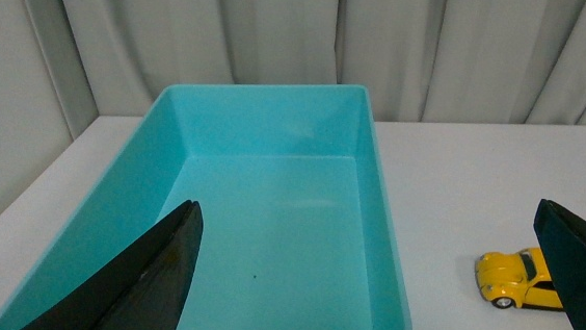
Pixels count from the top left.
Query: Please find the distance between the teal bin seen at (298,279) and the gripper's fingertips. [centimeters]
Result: ~30.0 centimeters.
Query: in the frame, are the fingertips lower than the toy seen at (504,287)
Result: No.
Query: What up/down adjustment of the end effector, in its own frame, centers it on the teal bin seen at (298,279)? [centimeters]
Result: 24.4 centimeters down.
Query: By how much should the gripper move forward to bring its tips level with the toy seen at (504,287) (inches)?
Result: ~5.9 inches.
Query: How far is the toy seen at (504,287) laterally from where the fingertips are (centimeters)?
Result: 14.2 centimeters right.
